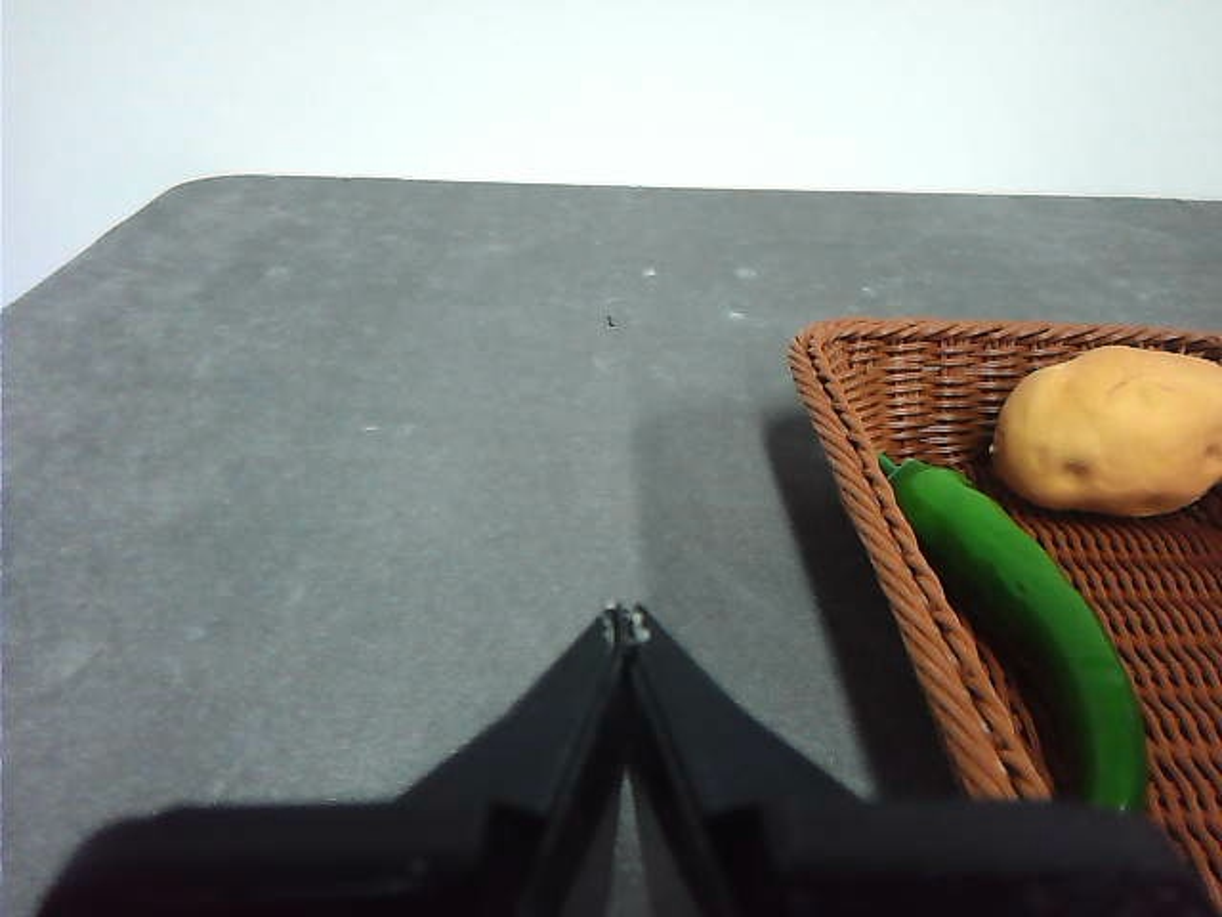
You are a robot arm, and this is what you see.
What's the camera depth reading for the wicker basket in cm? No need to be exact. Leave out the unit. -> 37
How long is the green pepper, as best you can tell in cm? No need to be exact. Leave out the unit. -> 13
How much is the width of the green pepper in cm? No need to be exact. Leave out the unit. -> 3
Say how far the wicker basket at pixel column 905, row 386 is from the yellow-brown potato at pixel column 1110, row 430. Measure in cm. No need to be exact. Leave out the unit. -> 8
